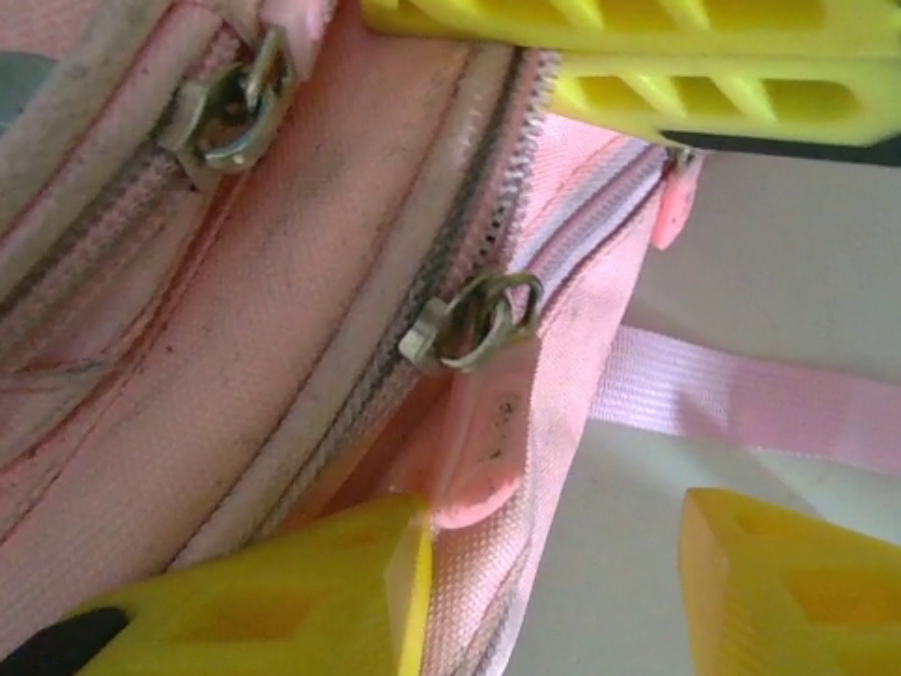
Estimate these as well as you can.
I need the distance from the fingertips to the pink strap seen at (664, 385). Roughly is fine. 12 centimetres.
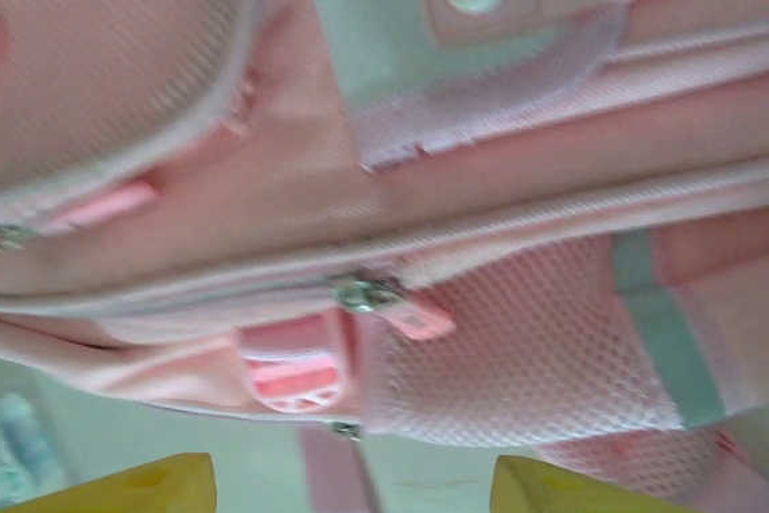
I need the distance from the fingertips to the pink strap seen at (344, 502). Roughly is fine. 15 centimetres.
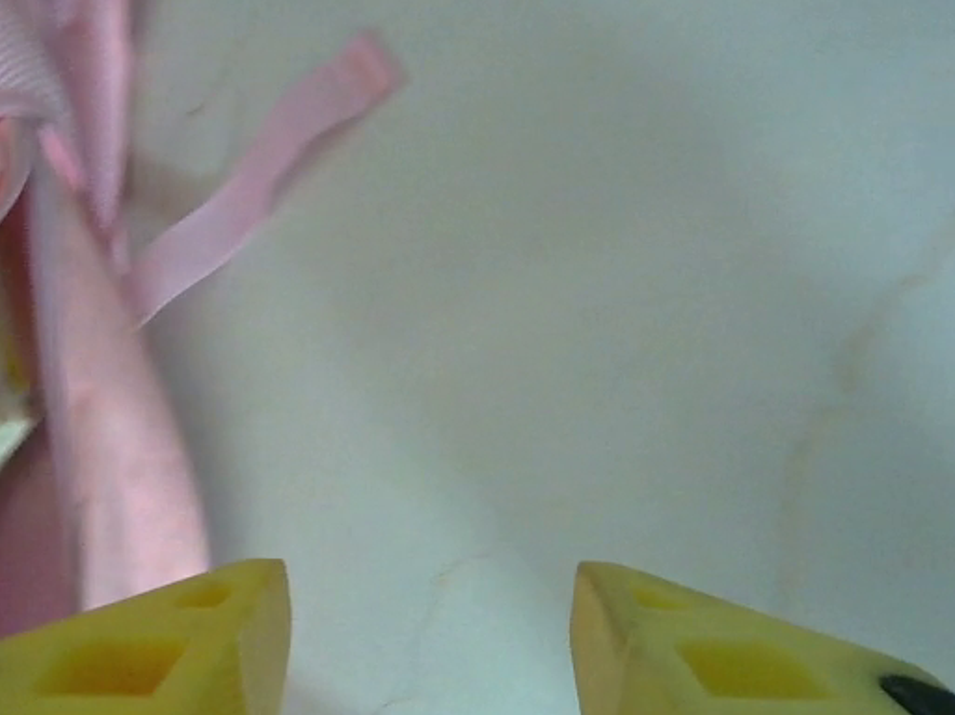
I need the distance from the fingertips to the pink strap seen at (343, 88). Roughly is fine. 21 centimetres.
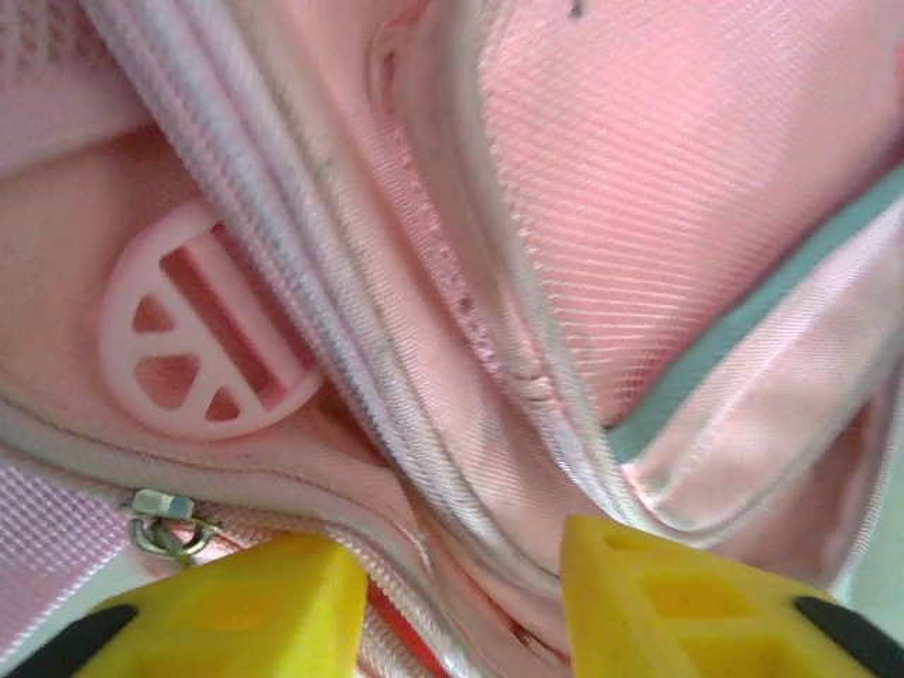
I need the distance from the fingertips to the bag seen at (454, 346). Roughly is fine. 3 centimetres.
